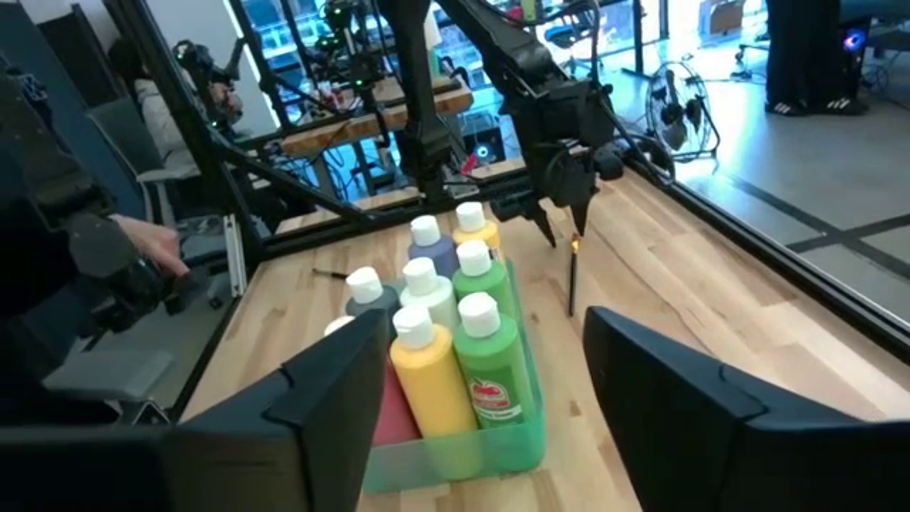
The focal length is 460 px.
1. If pixels are streamed from the bottom row upward, does the lavender-blue bottle located at x=434, y=246 arrive before the yellow bottle located at x=424, y=360?
No
2. If you pan a magnifier downward starting at the photo's top edge, which of the yellow bottle located at x=424, y=360 or the lavender-blue bottle located at x=434, y=246 does it pass over first?
The lavender-blue bottle
